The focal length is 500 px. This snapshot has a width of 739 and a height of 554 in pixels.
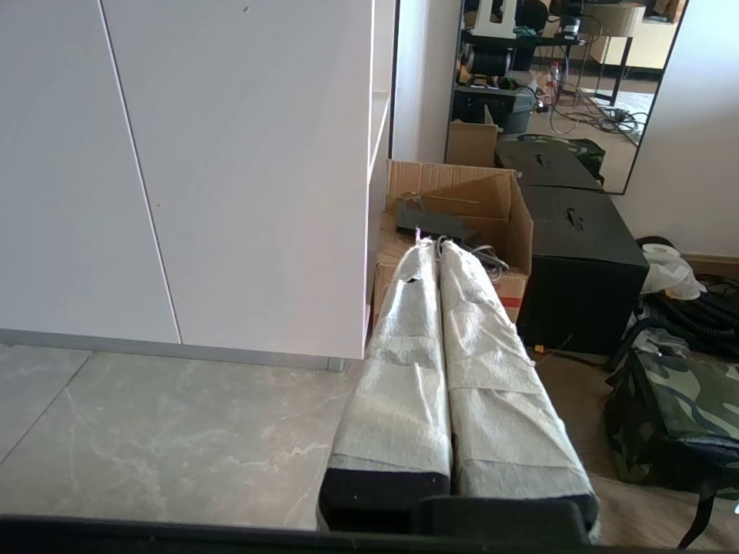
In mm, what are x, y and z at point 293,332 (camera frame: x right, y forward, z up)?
(-138, 929, -103)

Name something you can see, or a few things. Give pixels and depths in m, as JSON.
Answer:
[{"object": "bag", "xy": [726, 419], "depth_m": 0.765}]

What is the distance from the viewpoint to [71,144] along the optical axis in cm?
76.3

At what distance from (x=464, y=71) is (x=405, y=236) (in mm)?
457

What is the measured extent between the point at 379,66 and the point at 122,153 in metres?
0.667

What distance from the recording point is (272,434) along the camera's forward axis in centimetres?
93.1

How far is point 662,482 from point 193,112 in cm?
96.1

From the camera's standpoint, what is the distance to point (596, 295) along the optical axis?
1.049 metres

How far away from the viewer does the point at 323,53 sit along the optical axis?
0.647 m

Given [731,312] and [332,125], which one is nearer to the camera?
[332,125]

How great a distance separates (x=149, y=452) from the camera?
888 mm

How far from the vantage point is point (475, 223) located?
46.16 inches

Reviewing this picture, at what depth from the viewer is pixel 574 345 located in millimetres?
1135

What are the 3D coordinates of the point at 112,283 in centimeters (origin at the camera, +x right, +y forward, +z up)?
(-46.2, 91.1, -1.2)

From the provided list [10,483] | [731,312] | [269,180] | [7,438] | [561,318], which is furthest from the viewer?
[731,312]

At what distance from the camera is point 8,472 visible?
0.858 m

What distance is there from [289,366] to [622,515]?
2.264 feet

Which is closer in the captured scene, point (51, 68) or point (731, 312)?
point (51, 68)
